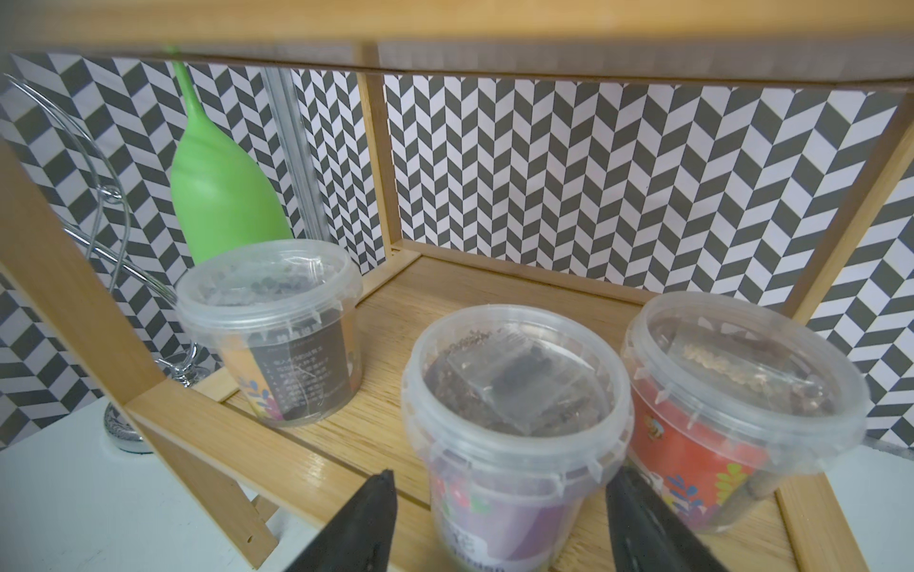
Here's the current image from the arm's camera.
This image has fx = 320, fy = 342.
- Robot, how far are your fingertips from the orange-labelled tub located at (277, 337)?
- Close to 3.7 inches.
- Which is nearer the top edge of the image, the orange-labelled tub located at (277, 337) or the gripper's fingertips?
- The orange-labelled tub located at (277, 337) is nearer the top of the image than the gripper's fingertips.
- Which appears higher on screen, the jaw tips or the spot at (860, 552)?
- In the image, the jaw tips appear higher than the spot at (860, 552).
